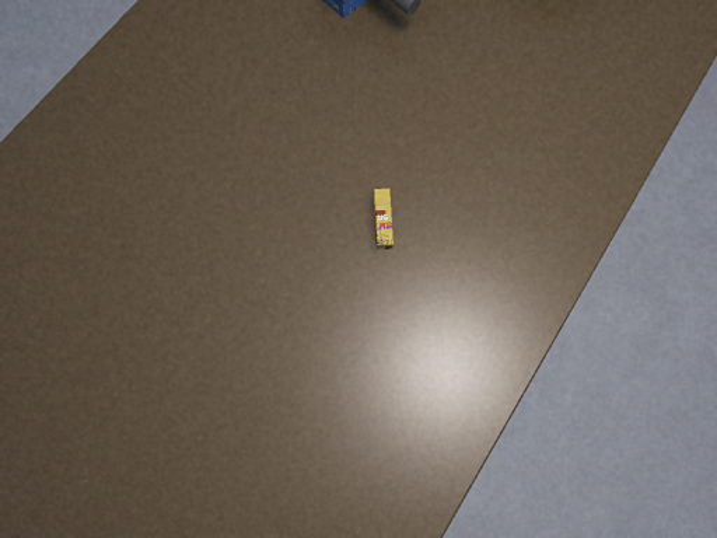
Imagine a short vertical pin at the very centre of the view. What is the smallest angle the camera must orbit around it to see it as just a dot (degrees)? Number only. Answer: 17
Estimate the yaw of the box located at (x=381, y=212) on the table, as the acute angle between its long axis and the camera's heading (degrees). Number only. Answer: 3
